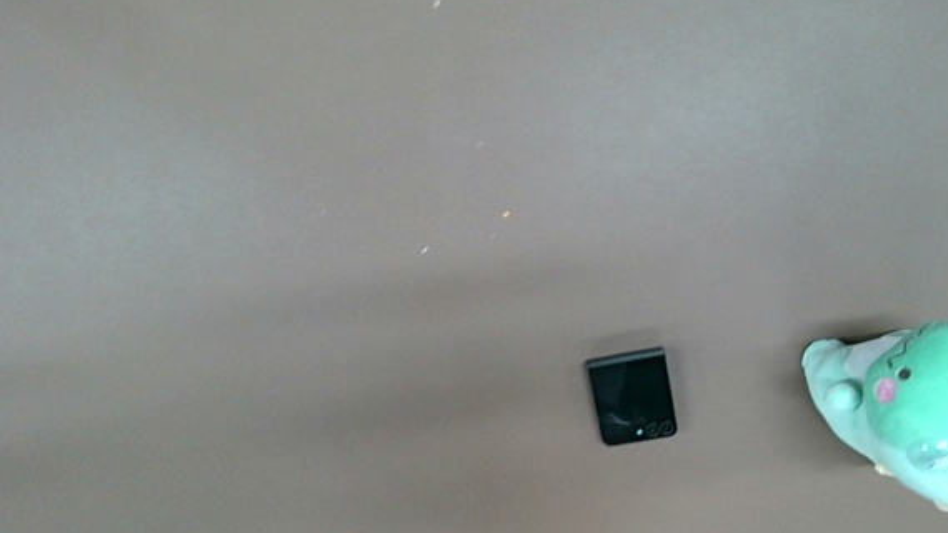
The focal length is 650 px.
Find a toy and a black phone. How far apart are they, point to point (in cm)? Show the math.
Toy: pixel (938, 400), depth ≈ 41.0 cm
Black phone: pixel (630, 382), depth ≈ 58.8 cm
Gap in the image plane ≈ 17.2 cm
Depth gap = 58.8 - 41.0 = 17.8 cm
Total distance = sqrt(gap in the image plane^2 + depth gap^2) = sqrt(17.2^2 + 17.8^2) = 24.8 cm
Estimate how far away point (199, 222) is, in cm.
59.7
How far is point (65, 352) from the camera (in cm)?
64.0
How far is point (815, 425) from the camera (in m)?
0.592
